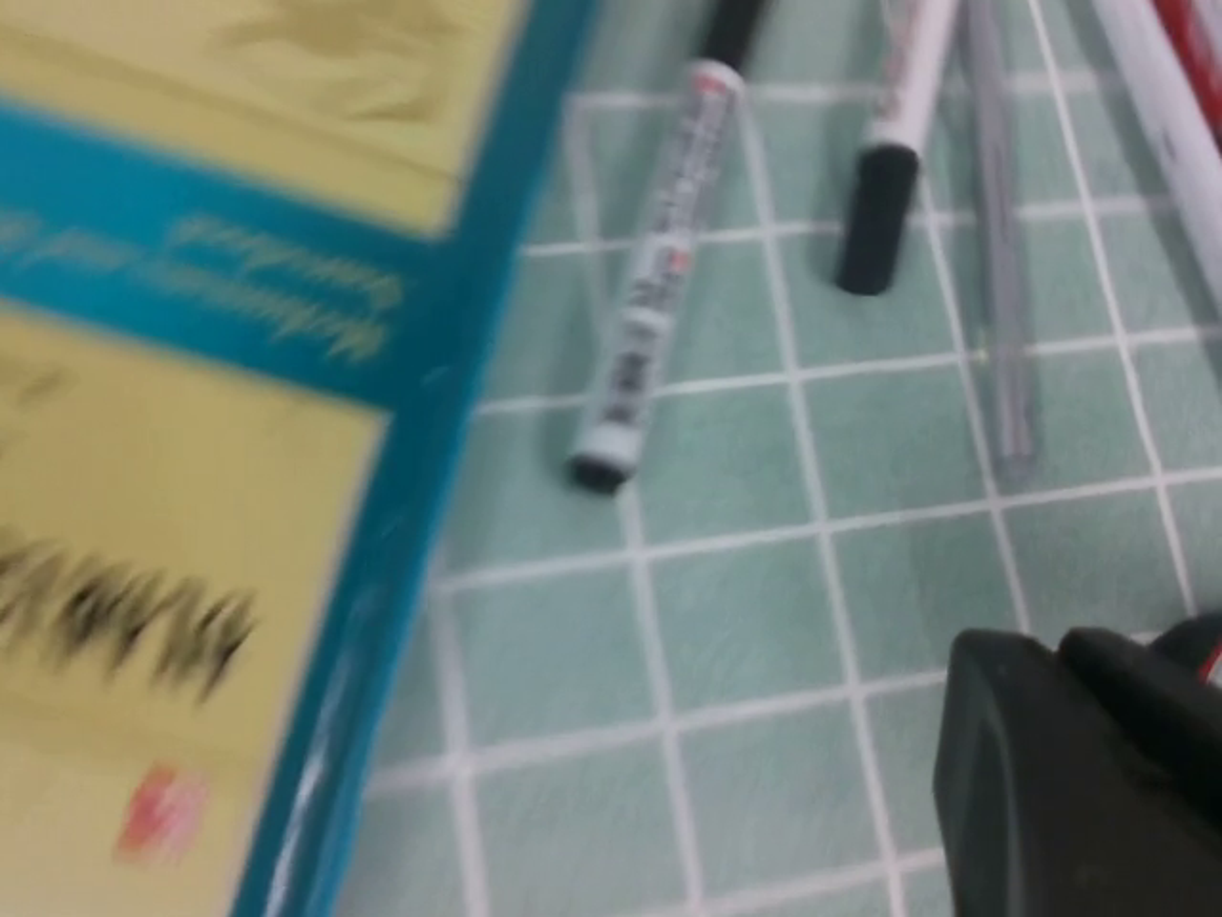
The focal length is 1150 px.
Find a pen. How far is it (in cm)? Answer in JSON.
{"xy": [604, 459], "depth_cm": 25.9}
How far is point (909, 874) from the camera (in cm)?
26.5
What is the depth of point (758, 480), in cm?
27.9
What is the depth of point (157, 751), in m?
0.22
